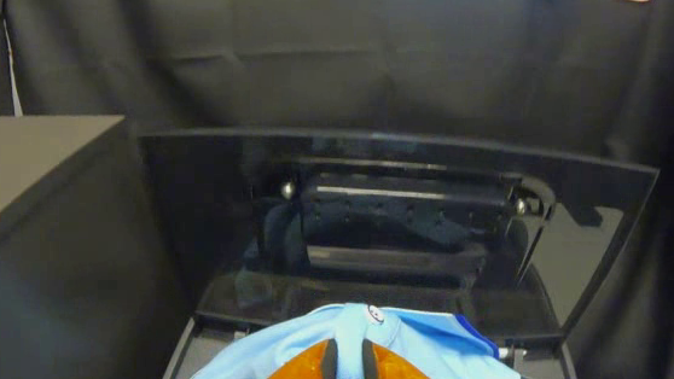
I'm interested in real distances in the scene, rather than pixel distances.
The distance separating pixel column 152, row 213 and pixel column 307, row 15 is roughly fifty-eight centimetres.
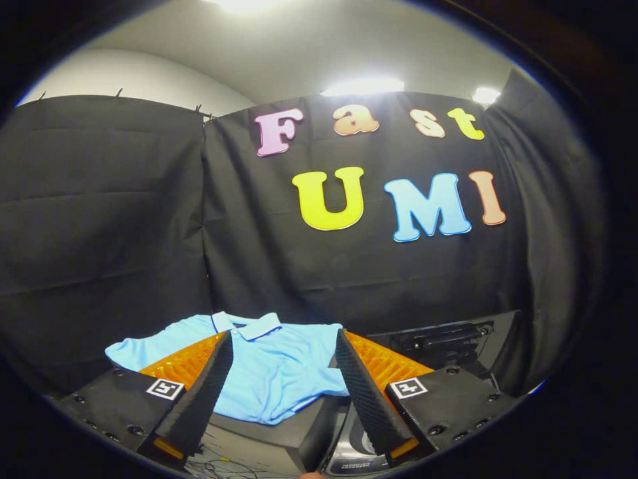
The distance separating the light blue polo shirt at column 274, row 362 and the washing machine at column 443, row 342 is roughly thirty-two centimetres.
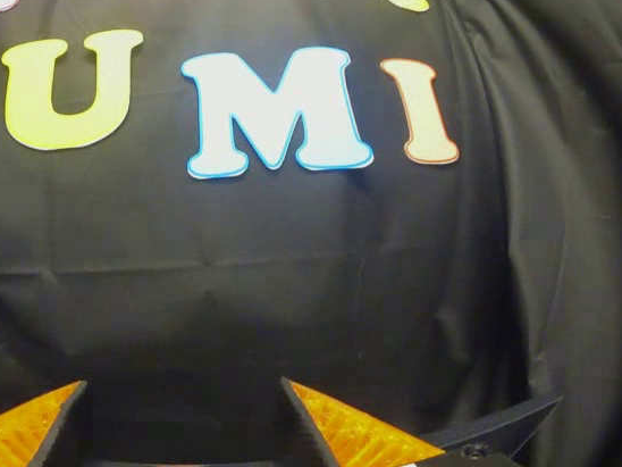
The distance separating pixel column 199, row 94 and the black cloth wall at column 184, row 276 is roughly forty-one centimetres.
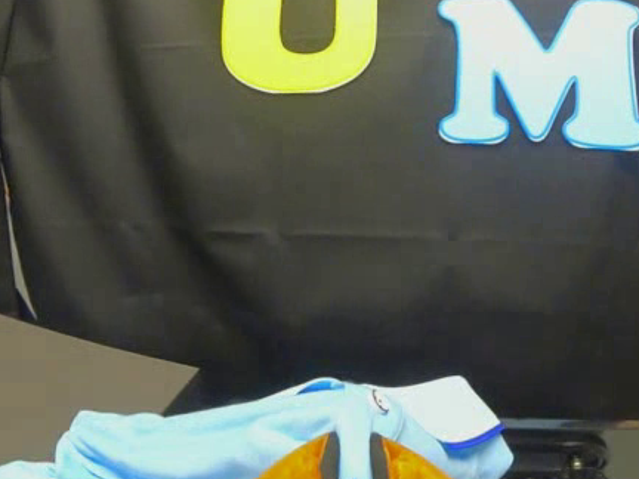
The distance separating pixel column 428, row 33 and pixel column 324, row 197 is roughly thirty-eight centimetres.
